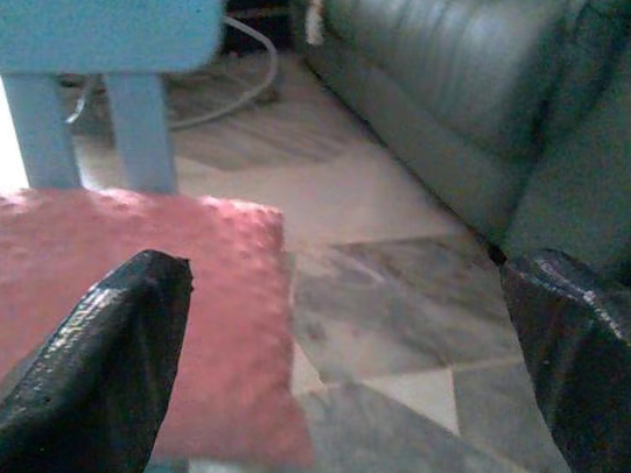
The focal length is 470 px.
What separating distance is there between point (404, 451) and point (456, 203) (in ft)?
1.46

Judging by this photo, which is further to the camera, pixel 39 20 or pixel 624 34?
pixel 624 34

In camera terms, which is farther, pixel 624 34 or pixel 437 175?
pixel 437 175

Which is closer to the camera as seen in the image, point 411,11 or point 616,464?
point 616,464

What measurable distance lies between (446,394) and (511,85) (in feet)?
1.43

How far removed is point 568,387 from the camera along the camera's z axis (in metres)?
0.08

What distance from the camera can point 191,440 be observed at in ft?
0.87

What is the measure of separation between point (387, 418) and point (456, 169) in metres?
0.43

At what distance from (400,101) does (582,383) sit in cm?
90.0

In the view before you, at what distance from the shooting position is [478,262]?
2.859 feet

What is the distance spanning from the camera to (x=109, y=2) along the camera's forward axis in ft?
1.17

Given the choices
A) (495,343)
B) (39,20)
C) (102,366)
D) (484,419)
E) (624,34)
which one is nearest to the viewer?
(102,366)

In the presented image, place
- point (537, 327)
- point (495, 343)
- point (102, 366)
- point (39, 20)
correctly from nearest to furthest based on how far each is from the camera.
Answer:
point (102, 366) < point (537, 327) < point (39, 20) < point (495, 343)

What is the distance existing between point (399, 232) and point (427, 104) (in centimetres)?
24.8

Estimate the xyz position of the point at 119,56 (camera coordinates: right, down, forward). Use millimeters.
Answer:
(-156, -143, 377)

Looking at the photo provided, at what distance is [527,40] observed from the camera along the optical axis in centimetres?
60.8

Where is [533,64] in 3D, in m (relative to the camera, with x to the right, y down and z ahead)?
(0.277, -0.219, 0.606)

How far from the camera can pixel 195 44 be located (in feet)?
1.24

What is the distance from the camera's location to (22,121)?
0.40m

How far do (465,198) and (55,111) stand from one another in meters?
0.65

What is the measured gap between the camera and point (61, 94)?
404 millimetres

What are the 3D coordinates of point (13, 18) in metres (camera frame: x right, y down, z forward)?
(-0.228, -0.165, 0.358)

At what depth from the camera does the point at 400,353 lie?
73.5 centimetres
